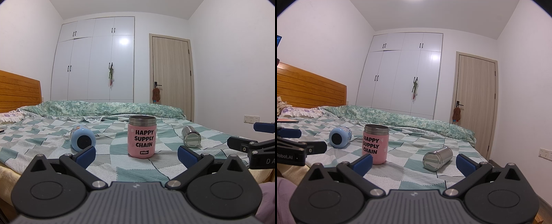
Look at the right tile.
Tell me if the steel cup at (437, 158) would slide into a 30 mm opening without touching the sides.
No
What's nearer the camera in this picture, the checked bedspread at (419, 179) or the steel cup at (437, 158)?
The checked bedspread
